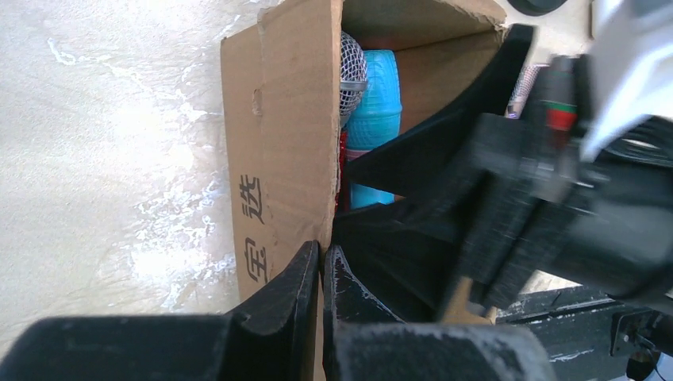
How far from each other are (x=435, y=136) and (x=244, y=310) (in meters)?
0.130

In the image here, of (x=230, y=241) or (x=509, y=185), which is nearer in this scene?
(x=509, y=185)

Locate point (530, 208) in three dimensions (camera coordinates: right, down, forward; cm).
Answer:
(5.8, 0.5, 10.4)

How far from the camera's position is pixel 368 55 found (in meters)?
0.217

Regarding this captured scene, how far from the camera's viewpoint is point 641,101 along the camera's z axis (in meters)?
0.087

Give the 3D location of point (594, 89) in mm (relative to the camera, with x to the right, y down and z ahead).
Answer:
(77, -31, 102)

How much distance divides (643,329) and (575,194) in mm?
630

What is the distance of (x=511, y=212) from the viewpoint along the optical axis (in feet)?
0.320

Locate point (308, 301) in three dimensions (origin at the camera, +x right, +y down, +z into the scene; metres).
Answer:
(-0.008, 0.026, 0.082)

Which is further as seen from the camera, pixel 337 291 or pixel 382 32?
pixel 382 32

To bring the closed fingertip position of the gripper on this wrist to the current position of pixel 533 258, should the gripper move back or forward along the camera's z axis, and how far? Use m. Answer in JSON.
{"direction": "back", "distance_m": 0.034}

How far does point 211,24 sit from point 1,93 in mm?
144

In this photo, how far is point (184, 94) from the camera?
0.261 metres

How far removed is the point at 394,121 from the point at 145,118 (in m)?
0.184

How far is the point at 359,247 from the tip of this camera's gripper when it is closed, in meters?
0.022

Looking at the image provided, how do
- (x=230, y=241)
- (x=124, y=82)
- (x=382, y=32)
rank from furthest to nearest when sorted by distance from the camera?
(x=230, y=241), (x=124, y=82), (x=382, y=32)

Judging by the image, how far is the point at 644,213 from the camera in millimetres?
106

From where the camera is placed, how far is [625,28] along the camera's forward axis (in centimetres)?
9.8

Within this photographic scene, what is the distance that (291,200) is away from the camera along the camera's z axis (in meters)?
0.163

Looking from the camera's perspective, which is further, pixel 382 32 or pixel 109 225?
pixel 109 225

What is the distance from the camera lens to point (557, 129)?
0.316 feet

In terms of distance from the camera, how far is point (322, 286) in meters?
0.093

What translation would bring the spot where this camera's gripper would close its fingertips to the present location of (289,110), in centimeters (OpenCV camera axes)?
(-1.6, -6.1, 0.7)

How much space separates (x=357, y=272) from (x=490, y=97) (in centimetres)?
10.1

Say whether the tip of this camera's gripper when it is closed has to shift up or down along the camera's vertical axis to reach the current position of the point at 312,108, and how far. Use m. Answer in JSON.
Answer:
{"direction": "up", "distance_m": 0.058}

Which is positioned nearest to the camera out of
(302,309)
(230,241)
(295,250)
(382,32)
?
(302,309)

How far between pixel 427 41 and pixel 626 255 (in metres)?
0.174
